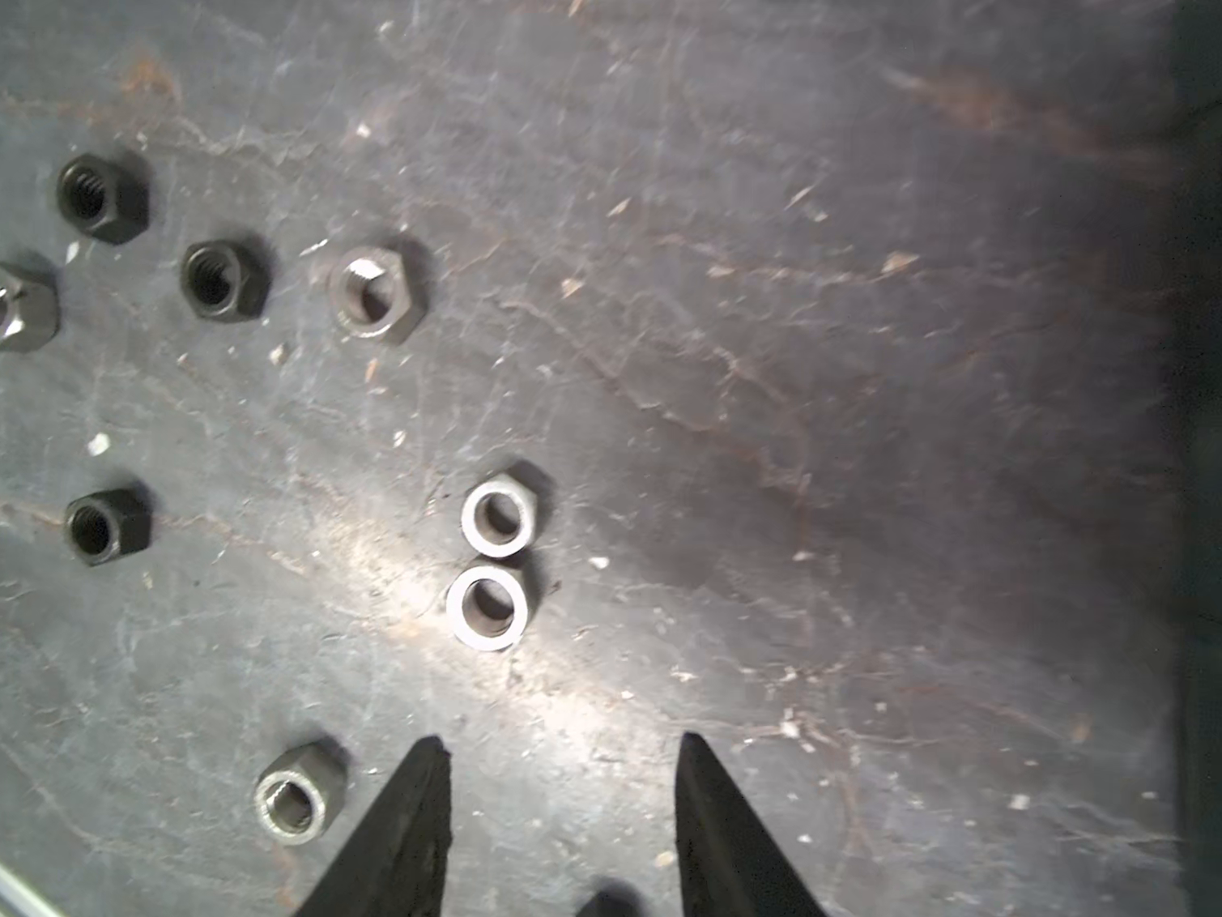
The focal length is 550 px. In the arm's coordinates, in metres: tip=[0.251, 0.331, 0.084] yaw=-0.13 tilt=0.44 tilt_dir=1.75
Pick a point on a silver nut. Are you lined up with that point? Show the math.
Silver nut: pixel (6, 305)
Spot straight below the gripper: (591, 631)
Error right in the image: about -0.193 m
Error up in the image: about 0.096 m
Image right, in the arm's axes = (cos(yaw), sin(yaw)) = (cos(-0.13), sin(-0.13)) = (0.992, -0.130)
Image up, in the arm's axes = (-sin(yaw), cos(yaw)) = (0.130, 0.992)
Move = error right * image right + error up * image up = -0.193 * (0.992, -0.130) + 0.096 * (0.130, 0.992) = (-0.179, 0.120) m
Target = tip + move = (0.251, 0.331) + (-0.179, 0.120) = (0.072, 0.451) m
Distance to move = sqrt((-0.179)^2 + 0.120^2) = 0.216 m
Lined up (within 0.02 m)? 0.216 >= 0.02, so no
